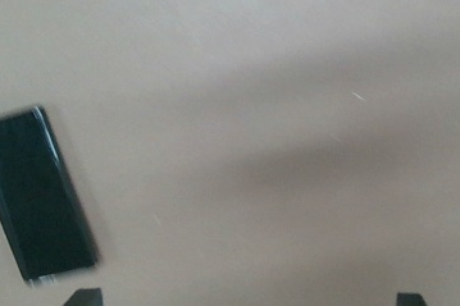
Input: Am I, at my fingertips, closer than 20 cm to the phone at (21, 163)?
Output: No
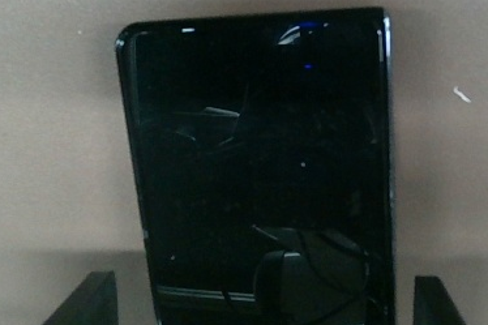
Input: Am I, at my fingertips, closer than 13 cm to the phone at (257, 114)?
Output: Yes
